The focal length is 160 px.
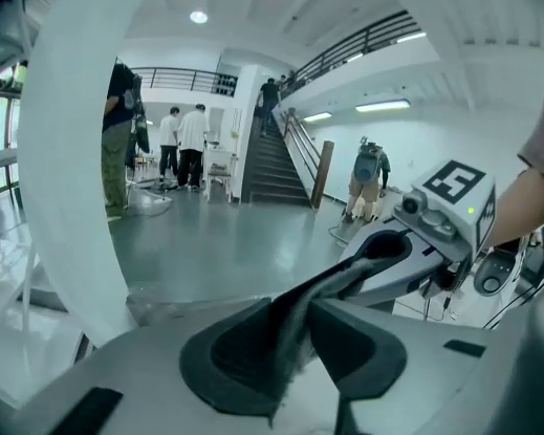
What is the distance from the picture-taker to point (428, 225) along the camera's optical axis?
0.113 metres

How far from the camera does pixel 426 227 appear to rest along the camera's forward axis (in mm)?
116

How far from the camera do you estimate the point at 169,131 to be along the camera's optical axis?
8.412 ft

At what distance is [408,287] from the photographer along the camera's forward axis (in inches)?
4.02

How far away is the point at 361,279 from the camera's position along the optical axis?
0.122 m

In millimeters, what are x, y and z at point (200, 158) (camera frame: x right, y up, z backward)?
(-1167, 956, -2419)

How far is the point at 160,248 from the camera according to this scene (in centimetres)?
94.7

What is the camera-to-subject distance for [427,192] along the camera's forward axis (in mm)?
121

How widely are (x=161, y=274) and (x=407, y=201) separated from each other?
1.028 meters

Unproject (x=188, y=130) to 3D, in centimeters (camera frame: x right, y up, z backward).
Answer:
(-136.4, 139.9, -225.2)

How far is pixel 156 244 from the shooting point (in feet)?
3.188

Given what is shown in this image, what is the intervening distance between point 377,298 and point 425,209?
104mm

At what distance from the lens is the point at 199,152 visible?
240.1 centimetres

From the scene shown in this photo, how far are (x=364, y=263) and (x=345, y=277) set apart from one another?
0.98 inches

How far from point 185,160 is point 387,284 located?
9.423ft

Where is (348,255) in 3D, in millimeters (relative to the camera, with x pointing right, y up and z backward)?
(85, -42, -161)
